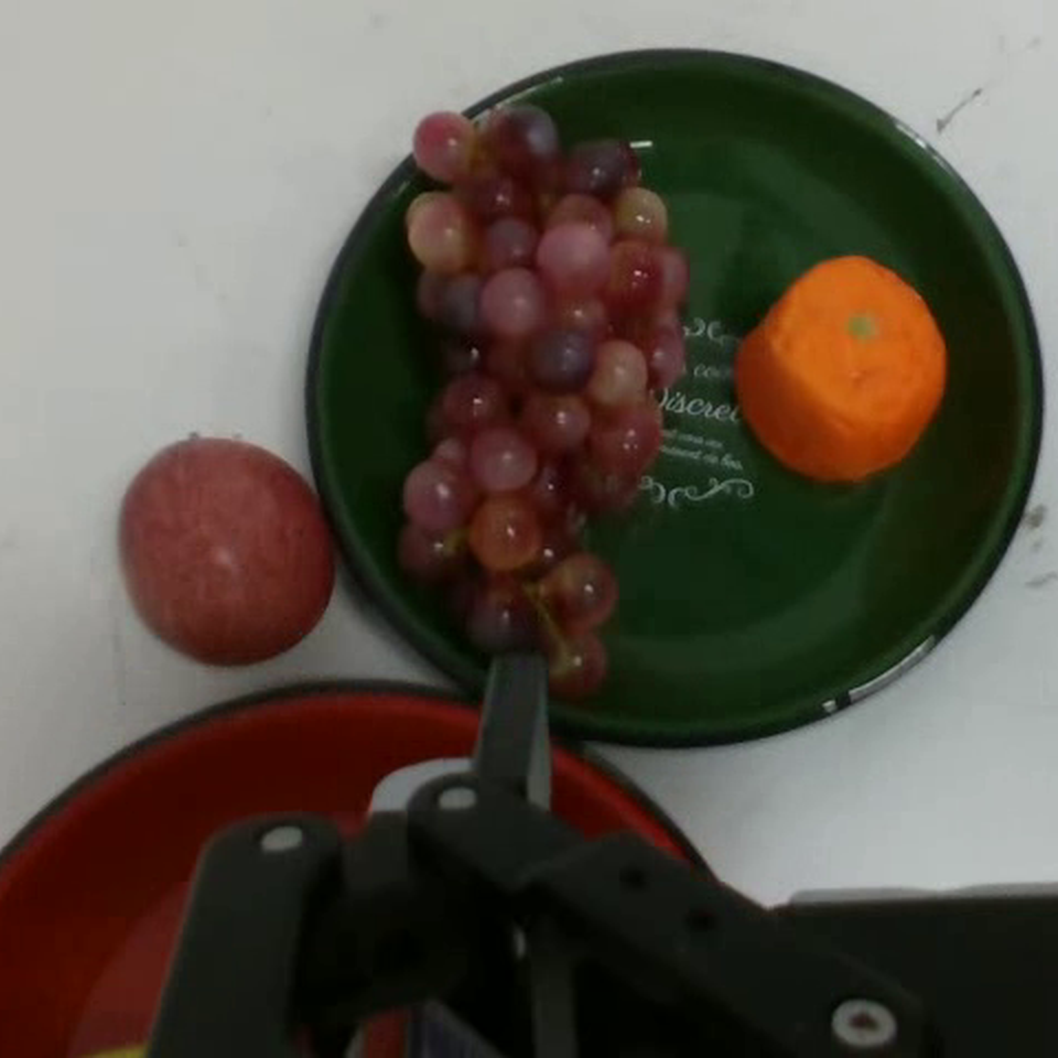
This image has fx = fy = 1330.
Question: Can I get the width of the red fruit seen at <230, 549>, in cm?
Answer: 5.8 centimetres

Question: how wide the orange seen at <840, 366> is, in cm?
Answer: 6.0 centimetres

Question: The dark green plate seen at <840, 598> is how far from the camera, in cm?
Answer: 41.2 centimetres

